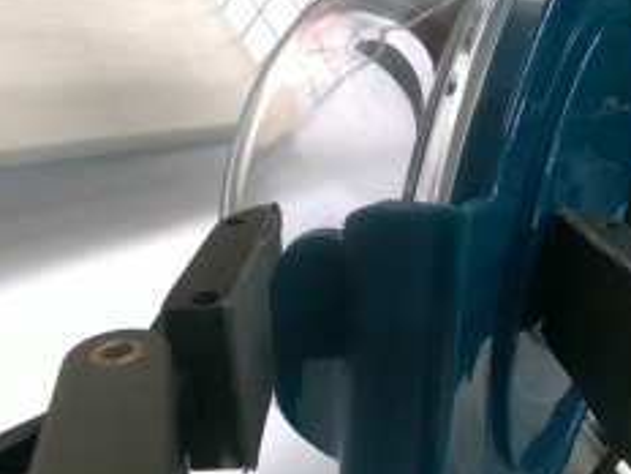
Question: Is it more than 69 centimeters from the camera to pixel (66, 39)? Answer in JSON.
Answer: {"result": false}

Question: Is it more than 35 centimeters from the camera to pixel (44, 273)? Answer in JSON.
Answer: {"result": false}

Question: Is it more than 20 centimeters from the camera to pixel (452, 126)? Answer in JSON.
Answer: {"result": false}

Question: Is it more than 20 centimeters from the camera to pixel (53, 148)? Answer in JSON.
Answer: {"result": true}

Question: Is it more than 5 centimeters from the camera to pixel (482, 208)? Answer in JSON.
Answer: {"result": true}

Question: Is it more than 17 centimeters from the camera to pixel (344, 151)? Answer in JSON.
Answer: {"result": false}

